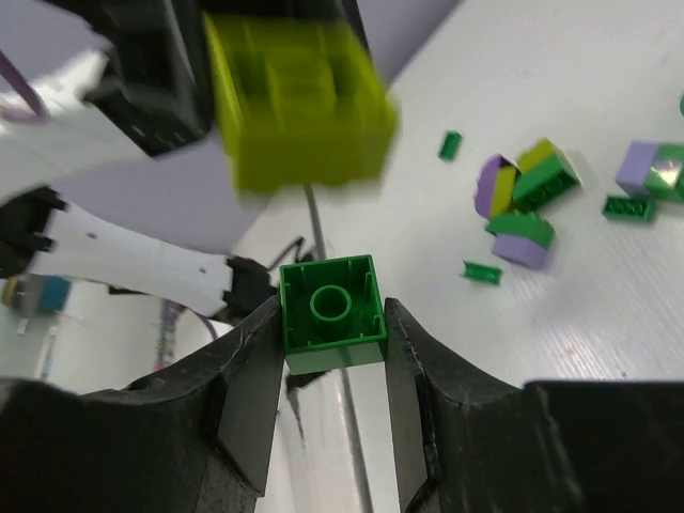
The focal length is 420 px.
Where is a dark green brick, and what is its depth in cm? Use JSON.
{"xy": [332, 305], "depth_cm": 14.8}
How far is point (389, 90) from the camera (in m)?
0.63
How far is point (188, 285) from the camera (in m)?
0.49
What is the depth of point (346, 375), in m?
0.52
